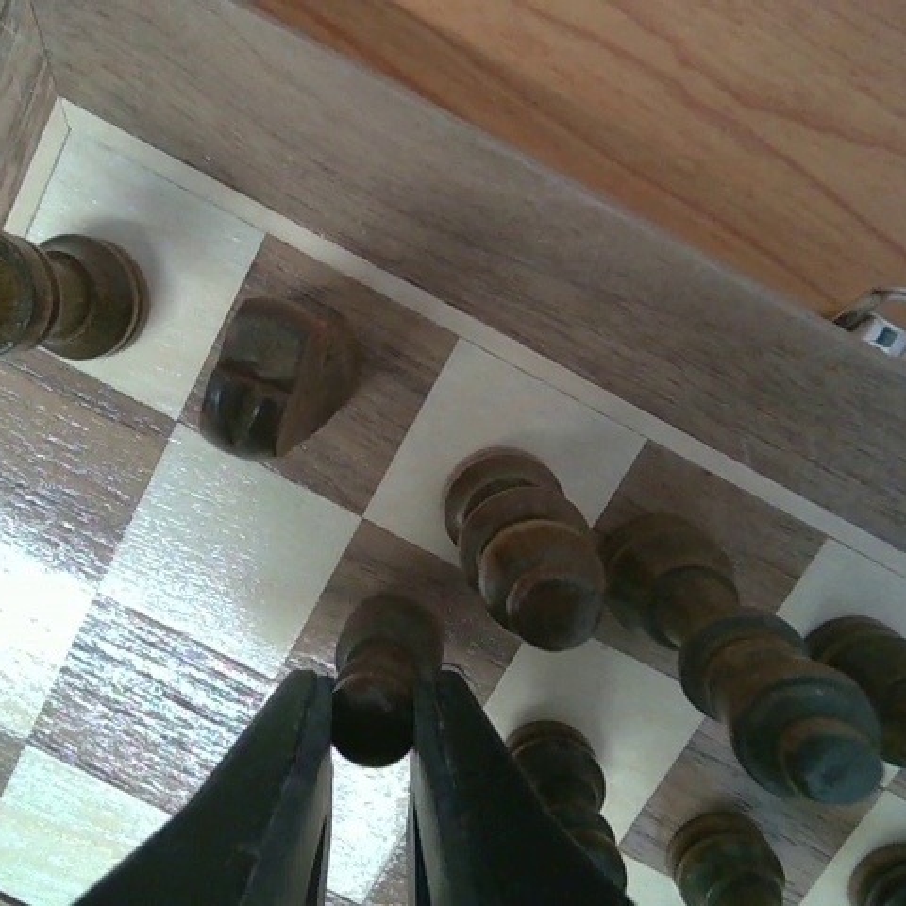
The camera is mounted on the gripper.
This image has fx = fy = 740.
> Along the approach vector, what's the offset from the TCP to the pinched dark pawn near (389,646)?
approximately 0.006 metres
